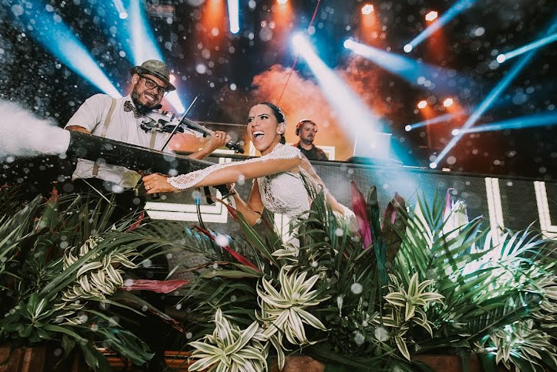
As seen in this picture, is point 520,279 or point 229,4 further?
point 229,4

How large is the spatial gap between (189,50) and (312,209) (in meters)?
6.94

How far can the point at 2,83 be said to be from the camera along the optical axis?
358 cm

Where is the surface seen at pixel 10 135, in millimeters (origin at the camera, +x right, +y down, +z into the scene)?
(-1131, -212, 1516)

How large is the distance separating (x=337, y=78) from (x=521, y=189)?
553cm

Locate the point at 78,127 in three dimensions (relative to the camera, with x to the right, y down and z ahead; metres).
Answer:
(-1.15, -0.34, 2.07)

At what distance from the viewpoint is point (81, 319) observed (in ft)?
2.64

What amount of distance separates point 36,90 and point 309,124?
3011 millimetres

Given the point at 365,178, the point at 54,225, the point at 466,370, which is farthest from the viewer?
the point at 365,178

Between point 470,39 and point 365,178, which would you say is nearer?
point 365,178

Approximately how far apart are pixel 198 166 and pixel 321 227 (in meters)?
1.43

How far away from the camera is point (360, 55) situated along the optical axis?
25.4 ft

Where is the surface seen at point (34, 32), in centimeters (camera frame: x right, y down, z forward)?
(-266, -167, 388)

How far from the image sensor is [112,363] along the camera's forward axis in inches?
62.5

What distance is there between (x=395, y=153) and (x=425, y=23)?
2743 mm

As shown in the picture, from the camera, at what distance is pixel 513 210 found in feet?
9.63

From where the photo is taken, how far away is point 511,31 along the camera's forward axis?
5.30 m

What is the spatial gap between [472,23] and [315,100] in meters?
3.23

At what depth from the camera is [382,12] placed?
268 inches

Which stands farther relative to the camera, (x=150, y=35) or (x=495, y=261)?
(x=150, y=35)

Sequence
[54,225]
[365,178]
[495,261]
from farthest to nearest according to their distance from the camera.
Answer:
1. [365,178]
2. [54,225]
3. [495,261]

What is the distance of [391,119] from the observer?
817cm

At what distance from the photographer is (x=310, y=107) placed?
795 cm
